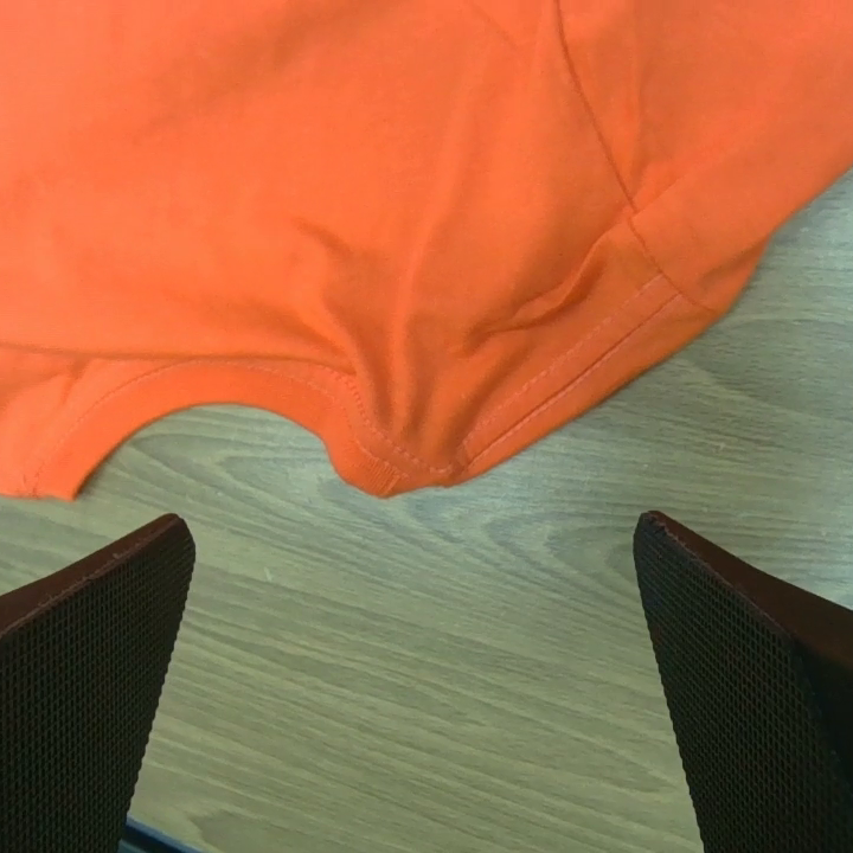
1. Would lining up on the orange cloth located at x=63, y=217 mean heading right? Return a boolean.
false
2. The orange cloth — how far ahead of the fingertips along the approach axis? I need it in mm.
I'd say 177 mm.
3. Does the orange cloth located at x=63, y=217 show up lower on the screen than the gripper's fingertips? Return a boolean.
False.
